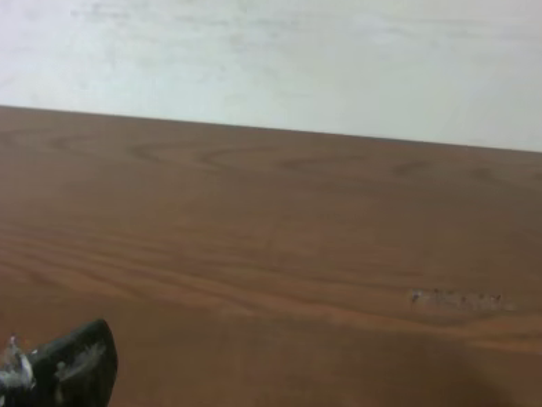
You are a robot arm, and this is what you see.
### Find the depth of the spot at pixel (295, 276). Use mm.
around 372 mm

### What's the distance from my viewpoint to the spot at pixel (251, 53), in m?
around 0.596 m

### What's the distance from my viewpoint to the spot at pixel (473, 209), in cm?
around 44.4 cm

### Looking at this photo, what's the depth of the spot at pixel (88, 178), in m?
around 0.534 m

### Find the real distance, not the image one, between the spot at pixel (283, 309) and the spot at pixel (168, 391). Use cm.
around 9.7 cm

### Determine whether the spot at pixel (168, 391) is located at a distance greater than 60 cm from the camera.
no

